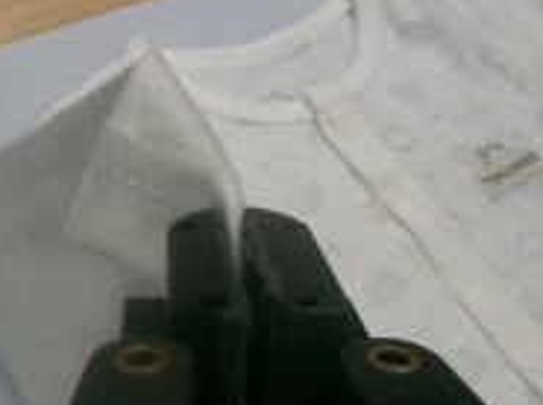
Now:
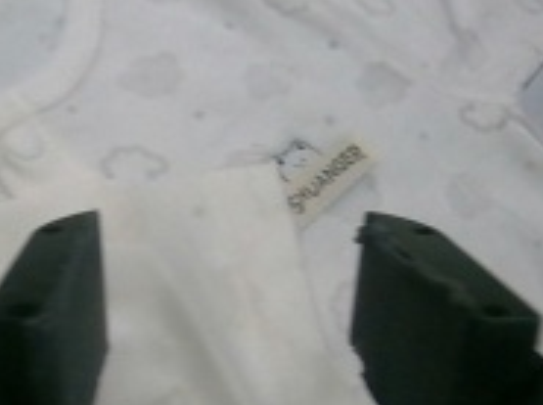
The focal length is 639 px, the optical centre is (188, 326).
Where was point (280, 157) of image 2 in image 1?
[486, 150]
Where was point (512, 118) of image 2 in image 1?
out of view
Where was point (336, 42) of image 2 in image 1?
[522, 89]
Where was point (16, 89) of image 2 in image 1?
[330, 84]
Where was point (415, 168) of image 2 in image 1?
out of view
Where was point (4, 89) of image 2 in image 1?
[323, 83]
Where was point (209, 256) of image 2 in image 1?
[449, 192]
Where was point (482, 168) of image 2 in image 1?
out of view
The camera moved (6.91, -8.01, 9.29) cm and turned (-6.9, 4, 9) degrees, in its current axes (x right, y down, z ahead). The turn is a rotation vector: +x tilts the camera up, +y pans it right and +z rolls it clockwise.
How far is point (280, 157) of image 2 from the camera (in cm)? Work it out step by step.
In image 1: (486, 150)
Lens distortion: small
Without the rotation = (486, 150) rotated by (6.9, -4, -9) degrees = (408, 28)
Parallax in y = 28 - 157 = -129 px
Pixels from centre = 28 - 326 = -298 px
Depth = (focal length * move down - pixels from centre * move ahead) / parallax = (639 * (-8.01) - (-298) * 9.29) / (-129) = (-5118.39 - (-2768.42)) / (-129) = -2349.97 / (-129) = 18.2 cm
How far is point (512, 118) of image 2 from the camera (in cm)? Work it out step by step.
In image 1: out of view, so can't triangulate
Estimated depth ≈ 20.3 cm
